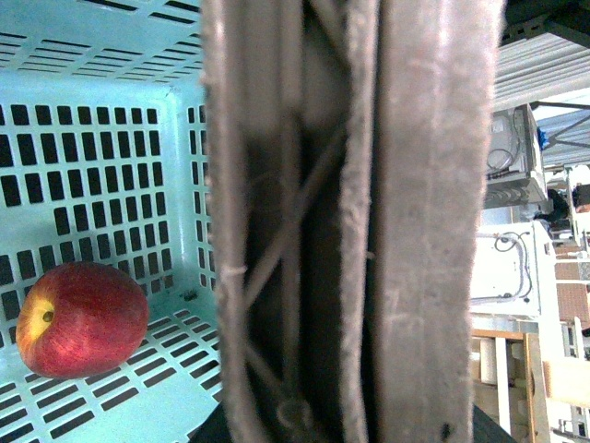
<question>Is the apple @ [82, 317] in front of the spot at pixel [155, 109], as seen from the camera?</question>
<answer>Yes.</answer>
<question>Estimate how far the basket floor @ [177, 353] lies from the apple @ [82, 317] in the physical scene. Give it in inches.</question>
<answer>About 3.9 inches.</answer>
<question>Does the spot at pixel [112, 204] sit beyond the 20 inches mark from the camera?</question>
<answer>No.</answer>
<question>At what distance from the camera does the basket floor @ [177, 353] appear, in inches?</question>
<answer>About 11.8 inches.</answer>
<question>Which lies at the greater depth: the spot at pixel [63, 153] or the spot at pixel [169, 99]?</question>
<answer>The spot at pixel [169, 99].</answer>
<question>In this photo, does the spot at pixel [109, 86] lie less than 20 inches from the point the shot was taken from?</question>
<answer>Yes.</answer>
